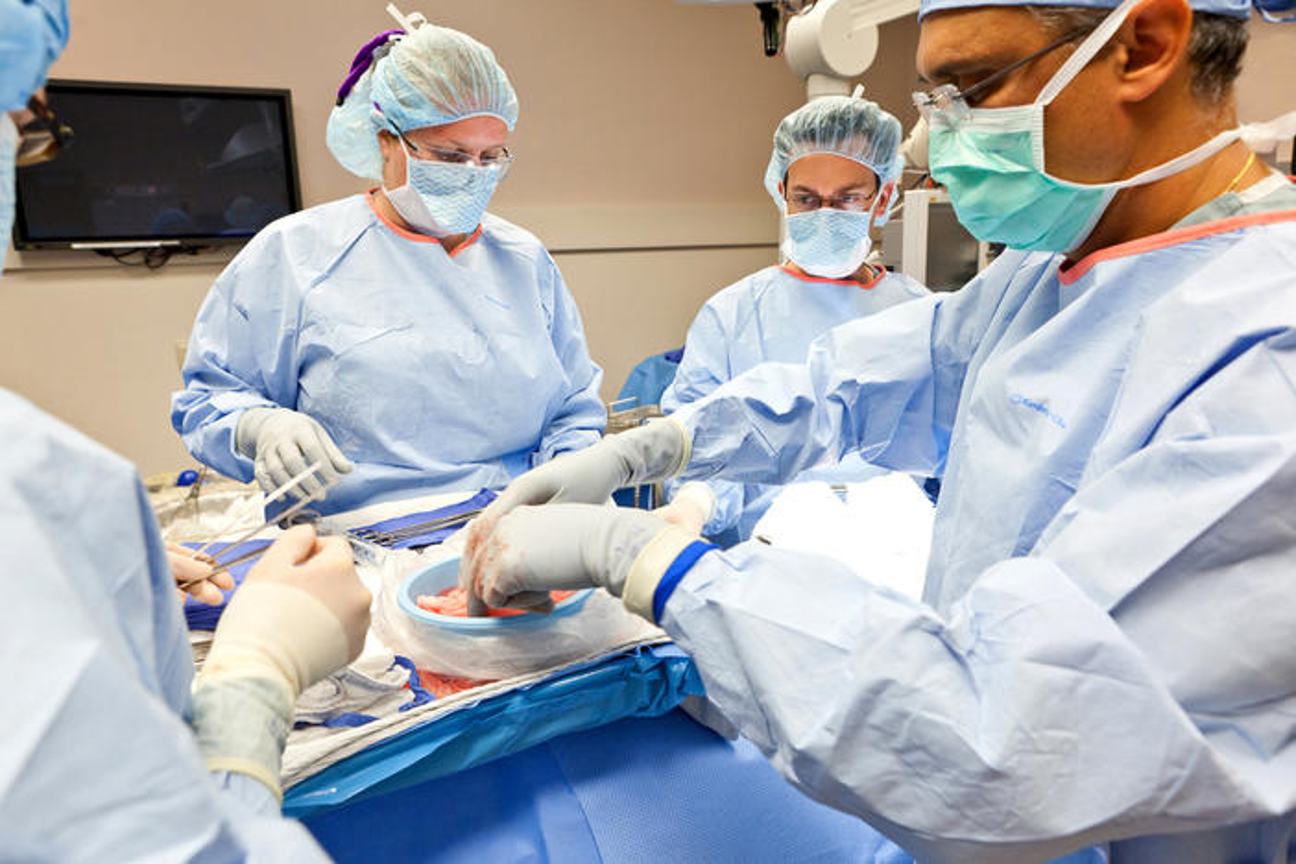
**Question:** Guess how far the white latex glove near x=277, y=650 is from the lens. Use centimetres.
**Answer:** 79.3 centimetres

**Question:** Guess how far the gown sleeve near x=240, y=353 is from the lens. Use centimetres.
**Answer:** 155.0 centimetres

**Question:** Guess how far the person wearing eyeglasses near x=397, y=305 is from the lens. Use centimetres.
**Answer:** 156.4 centimetres

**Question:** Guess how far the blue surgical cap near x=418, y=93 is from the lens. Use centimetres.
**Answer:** 151.4 centimetres

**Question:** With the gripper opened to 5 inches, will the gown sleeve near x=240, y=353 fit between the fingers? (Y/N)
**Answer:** N

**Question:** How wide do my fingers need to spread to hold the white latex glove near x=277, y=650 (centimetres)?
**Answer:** 9.7 centimetres

